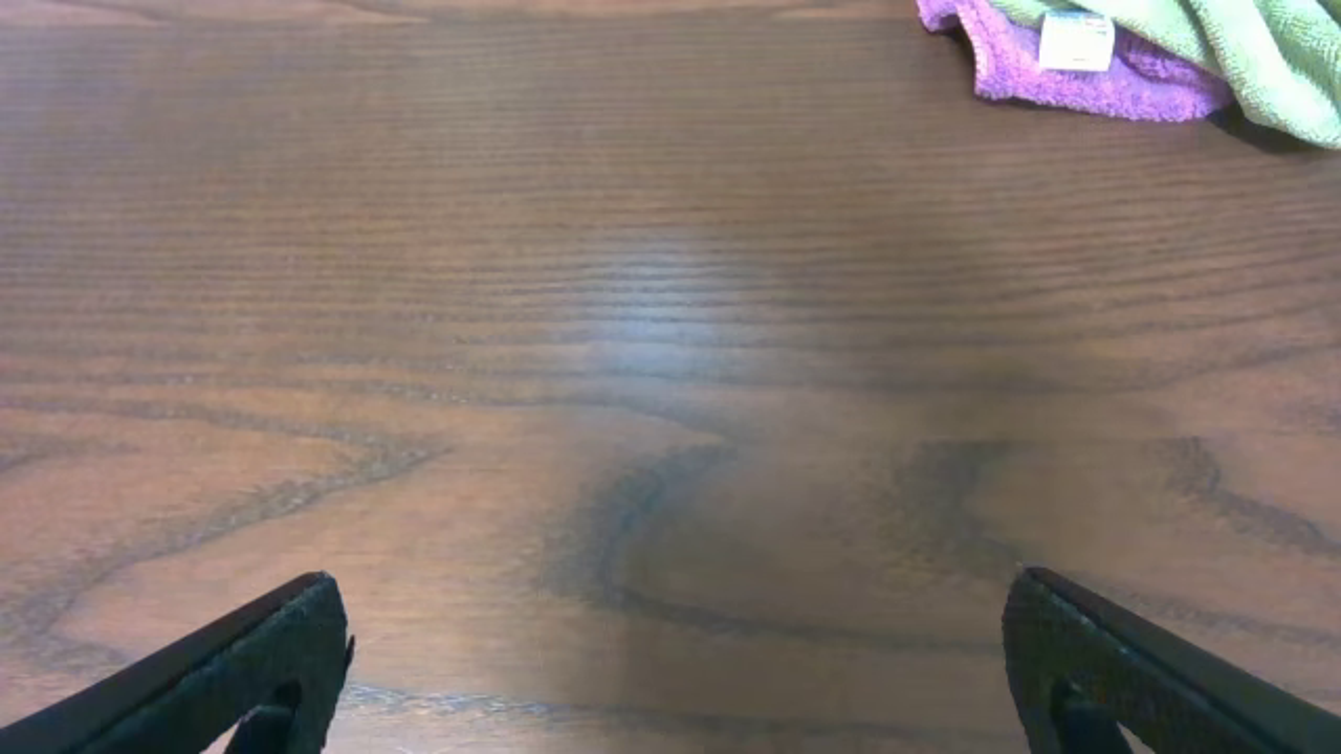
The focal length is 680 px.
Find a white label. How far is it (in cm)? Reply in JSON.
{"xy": [1078, 30], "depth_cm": 22.5}
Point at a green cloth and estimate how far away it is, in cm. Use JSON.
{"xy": [1264, 42], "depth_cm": 21.1}
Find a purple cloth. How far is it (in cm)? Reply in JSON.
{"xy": [1153, 86], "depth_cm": 23.7}
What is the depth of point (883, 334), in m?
0.207
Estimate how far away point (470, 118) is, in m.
0.245
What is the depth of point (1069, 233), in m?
0.224
